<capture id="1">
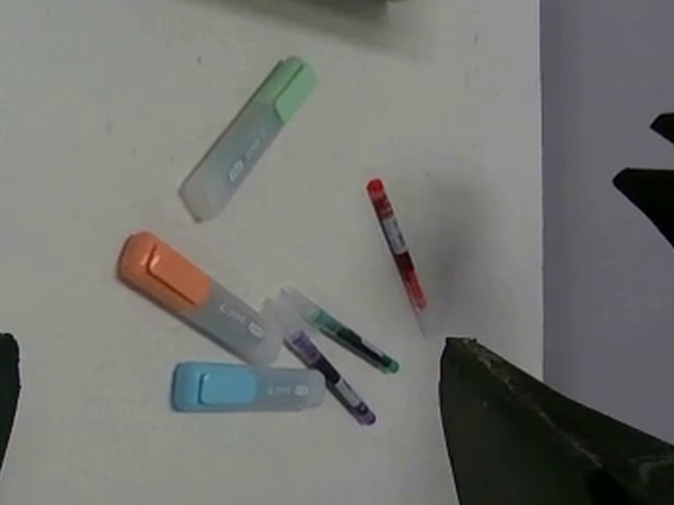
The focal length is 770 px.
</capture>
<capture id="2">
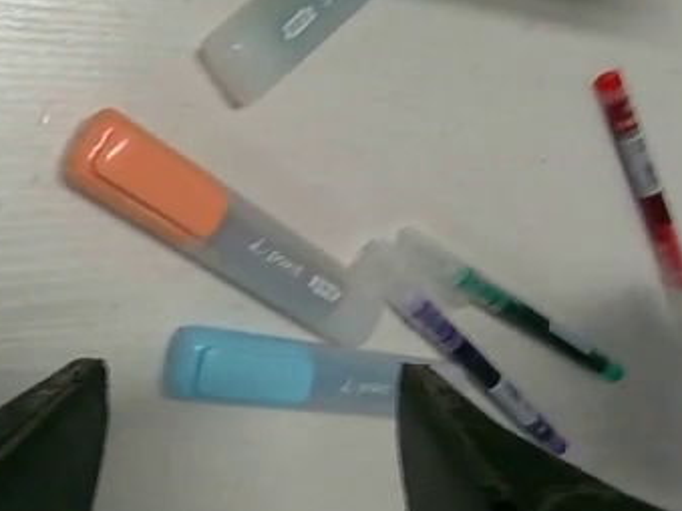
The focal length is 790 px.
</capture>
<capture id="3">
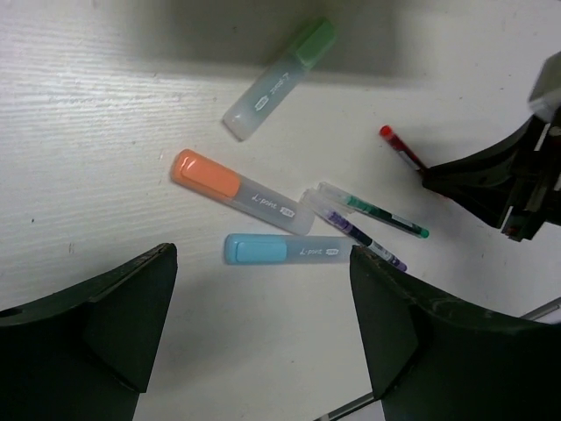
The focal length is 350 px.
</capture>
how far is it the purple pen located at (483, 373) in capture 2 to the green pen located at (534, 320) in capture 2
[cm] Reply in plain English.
roughly 3.2 cm

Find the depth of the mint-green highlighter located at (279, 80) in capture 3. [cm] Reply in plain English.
Estimated at 25.4 cm.

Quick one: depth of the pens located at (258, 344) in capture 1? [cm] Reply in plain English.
41.3 cm from the camera.

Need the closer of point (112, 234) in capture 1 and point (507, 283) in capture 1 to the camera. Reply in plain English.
Closer: point (112, 234) in capture 1

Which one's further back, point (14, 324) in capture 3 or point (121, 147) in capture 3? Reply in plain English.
Farther: point (121, 147) in capture 3

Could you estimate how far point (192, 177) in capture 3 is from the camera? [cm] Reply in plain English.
Looks like 23.2 cm.

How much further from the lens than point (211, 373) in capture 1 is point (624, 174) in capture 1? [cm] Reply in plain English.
About 10.0 cm.

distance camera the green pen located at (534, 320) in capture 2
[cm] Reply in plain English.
It's about 32.8 cm away.

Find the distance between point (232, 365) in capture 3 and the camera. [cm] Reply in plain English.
Depth: 27.7 cm.

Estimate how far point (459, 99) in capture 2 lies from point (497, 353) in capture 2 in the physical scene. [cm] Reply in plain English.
I'd say 10.3 cm.

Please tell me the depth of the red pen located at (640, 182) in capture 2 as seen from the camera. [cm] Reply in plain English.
Maybe 36.0 cm.

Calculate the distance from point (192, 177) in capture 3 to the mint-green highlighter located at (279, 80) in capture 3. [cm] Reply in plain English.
About 9.7 cm, straight-line.

